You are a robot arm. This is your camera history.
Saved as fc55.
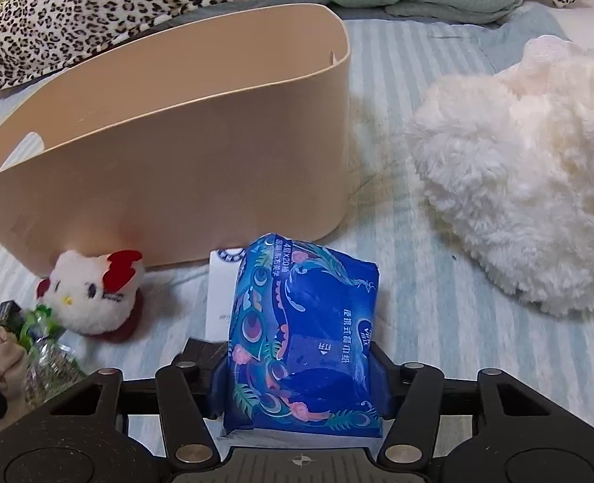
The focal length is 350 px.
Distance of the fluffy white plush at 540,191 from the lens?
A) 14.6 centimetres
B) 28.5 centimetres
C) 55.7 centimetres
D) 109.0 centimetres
A)
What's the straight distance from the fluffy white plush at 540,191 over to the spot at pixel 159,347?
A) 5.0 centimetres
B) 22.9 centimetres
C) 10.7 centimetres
B)
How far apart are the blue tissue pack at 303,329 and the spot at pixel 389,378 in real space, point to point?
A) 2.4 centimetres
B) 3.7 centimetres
B)
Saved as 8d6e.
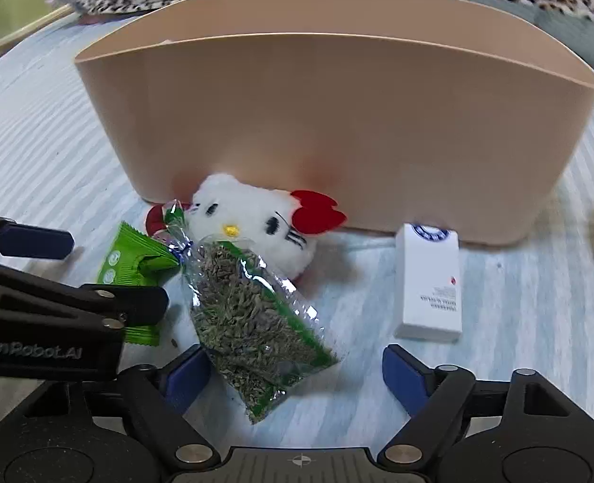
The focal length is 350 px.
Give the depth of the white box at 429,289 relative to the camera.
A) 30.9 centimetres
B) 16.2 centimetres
B)
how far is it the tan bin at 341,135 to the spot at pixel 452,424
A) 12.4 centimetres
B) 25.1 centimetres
A)
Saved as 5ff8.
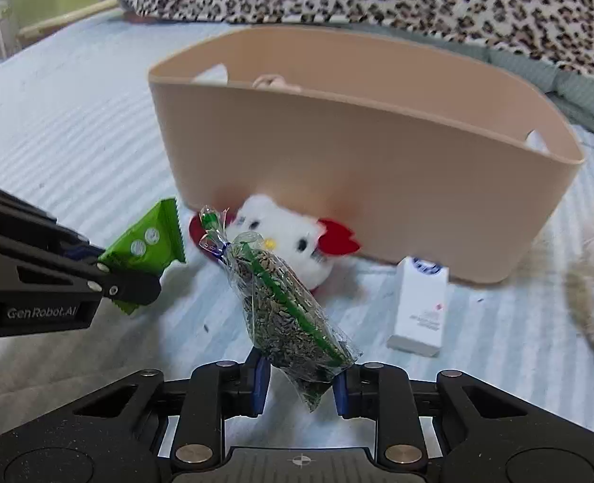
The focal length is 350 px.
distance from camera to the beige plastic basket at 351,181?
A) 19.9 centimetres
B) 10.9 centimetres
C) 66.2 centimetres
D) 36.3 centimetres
A)
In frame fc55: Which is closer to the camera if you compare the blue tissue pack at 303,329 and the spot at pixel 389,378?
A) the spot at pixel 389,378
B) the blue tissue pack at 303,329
A)
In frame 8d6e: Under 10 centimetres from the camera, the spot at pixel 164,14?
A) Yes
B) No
B)
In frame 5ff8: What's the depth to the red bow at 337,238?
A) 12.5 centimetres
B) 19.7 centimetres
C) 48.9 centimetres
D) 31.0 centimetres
B)
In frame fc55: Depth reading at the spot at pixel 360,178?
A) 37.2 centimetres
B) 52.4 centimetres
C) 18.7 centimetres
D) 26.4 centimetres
D)
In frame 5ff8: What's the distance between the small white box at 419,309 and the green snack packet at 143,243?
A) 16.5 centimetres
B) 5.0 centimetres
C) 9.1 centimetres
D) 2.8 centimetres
A)
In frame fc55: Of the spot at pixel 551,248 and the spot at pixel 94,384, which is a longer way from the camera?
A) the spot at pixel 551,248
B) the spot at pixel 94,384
A)
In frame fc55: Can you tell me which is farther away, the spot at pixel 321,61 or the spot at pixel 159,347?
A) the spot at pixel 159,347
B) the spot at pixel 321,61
B)
